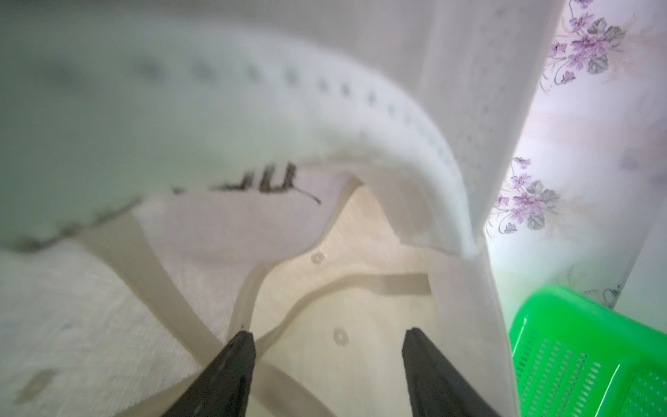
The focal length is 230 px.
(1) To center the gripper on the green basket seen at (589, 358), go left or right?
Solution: Right
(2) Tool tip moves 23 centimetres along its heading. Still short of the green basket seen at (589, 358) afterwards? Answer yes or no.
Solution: No
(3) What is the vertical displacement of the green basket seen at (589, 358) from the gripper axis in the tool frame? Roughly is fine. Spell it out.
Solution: Nineteen centimetres down
